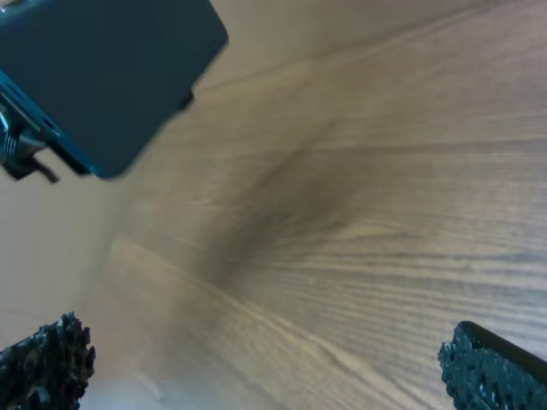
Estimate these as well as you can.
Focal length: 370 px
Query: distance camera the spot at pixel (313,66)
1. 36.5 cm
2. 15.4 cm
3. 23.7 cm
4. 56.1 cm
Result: 4.
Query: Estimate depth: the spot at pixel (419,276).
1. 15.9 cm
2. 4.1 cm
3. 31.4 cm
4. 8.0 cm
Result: 3.
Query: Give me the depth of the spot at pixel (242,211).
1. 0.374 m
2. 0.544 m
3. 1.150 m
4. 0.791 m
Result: 2.
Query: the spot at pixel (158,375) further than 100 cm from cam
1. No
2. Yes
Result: 1.
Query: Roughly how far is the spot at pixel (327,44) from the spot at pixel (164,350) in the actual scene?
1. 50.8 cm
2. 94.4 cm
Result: 1.
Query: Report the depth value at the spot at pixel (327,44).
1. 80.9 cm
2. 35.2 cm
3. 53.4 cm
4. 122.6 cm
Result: 3.
